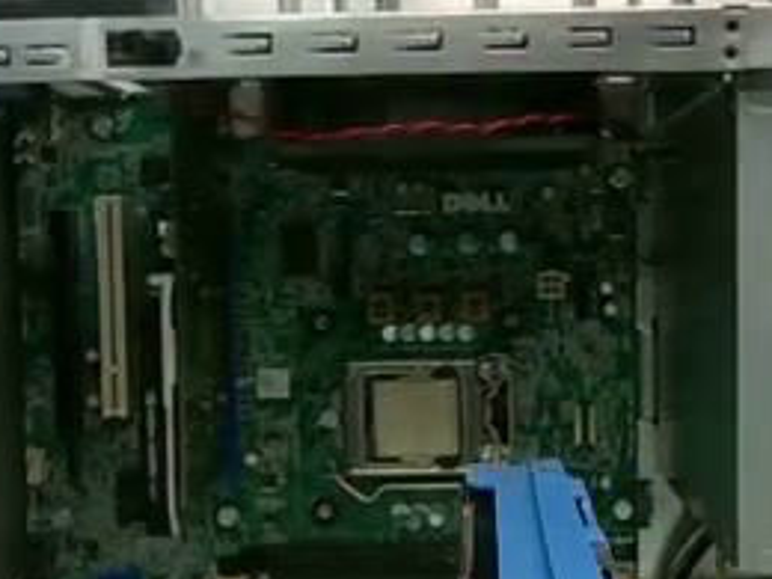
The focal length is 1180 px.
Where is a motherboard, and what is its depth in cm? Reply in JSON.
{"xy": [289, 325], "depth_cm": 46.5}
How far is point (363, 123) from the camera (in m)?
0.32
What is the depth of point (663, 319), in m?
0.46
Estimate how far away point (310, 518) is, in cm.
46.8
